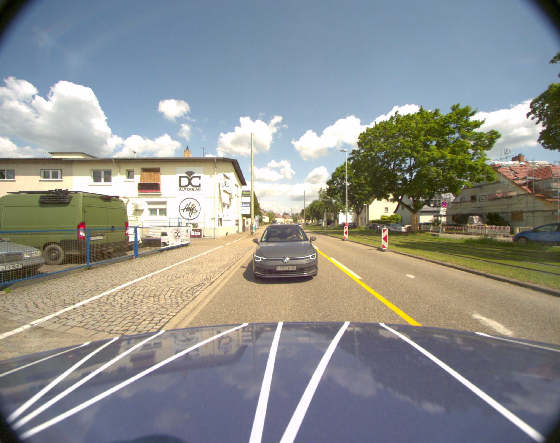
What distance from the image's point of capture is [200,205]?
17835 millimetres

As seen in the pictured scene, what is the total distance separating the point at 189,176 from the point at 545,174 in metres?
40.2

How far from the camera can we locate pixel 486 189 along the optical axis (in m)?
28.0

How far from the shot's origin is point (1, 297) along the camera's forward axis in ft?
14.2

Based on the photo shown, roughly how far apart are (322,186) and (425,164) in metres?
39.2

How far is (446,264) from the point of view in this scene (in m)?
7.32

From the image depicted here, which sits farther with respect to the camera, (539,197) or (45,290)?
(539,197)

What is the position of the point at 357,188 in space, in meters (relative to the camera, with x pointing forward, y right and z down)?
(37.24, 14.37, -6.72)

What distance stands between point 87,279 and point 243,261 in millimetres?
4869

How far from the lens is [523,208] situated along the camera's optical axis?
23685 mm

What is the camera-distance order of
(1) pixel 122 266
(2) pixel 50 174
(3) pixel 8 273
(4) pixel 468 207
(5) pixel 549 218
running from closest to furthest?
1. (3) pixel 8 273
2. (1) pixel 122 266
3. (2) pixel 50 174
4. (5) pixel 549 218
5. (4) pixel 468 207

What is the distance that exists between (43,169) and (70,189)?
3.10 m

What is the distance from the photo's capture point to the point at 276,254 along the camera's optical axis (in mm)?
5119

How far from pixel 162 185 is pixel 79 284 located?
14.7 metres

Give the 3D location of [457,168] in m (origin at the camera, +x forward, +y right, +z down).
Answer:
(19.69, 17.64, -5.50)

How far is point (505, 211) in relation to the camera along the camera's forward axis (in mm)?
25675

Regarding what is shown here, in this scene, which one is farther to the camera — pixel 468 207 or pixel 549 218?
pixel 468 207

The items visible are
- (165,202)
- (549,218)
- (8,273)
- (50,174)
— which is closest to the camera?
(8,273)

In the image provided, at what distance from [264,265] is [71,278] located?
572 cm

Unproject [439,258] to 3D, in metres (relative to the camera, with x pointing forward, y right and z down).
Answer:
(8.88, 7.16, 1.56)

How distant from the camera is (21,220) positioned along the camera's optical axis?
6639 mm

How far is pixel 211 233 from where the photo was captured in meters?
17.9

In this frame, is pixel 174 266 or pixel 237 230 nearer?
pixel 174 266
